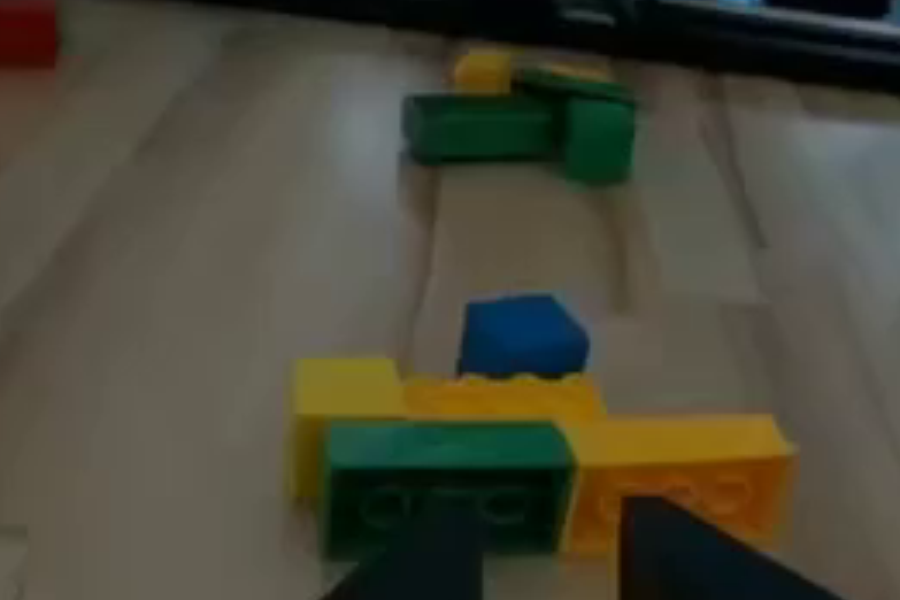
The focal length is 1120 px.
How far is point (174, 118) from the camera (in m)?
0.54
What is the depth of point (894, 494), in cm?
34.7
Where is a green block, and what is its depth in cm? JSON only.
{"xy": [398, 463], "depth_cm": 28.2}
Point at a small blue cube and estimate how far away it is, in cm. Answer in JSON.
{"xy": [522, 329], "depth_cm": 34.9}
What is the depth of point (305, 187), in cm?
49.0
